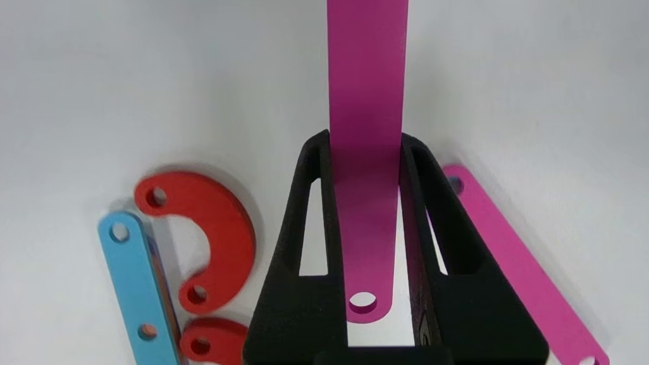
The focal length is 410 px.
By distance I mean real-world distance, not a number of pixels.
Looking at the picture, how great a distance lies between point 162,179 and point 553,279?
19.1 cm

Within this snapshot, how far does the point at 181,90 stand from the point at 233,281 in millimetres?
92

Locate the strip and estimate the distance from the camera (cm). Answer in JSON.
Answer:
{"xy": [367, 53], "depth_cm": 10.3}

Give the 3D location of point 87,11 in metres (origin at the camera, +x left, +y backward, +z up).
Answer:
(0.106, -0.180, 0.076)

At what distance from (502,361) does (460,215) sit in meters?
0.036

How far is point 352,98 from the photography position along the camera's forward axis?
0.358 ft

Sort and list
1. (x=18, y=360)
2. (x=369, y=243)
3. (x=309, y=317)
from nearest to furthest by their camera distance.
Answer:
(x=309, y=317), (x=369, y=243), (x=18, y=360)

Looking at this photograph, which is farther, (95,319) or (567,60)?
(95,319)

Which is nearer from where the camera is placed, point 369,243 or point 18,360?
point 369,243

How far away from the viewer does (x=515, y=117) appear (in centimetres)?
18.0

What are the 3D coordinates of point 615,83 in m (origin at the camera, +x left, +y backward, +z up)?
(-0.130, -0.175, 0.044)

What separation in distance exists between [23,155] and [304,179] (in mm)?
163

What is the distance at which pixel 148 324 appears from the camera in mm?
200

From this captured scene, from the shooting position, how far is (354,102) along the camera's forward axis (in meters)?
0.109

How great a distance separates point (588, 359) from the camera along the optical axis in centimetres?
20.3

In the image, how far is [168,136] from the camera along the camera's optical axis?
0.190 meters

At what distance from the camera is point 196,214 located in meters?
0.188

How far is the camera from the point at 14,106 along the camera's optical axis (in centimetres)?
19.1
